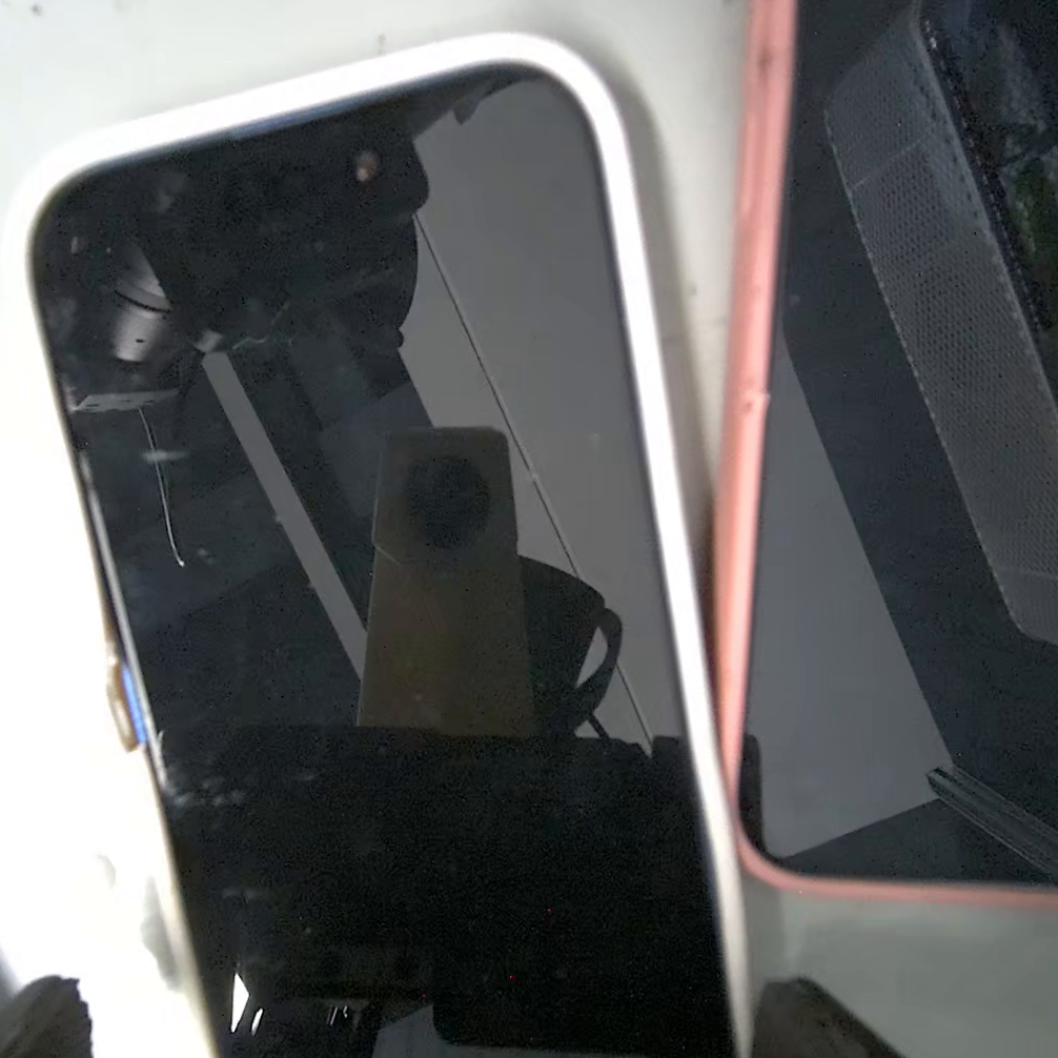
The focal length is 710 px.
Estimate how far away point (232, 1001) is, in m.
0.103
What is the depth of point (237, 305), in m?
0.093
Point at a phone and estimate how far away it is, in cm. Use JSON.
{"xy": [344, 285], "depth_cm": 9.2}
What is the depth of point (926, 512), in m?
0.087
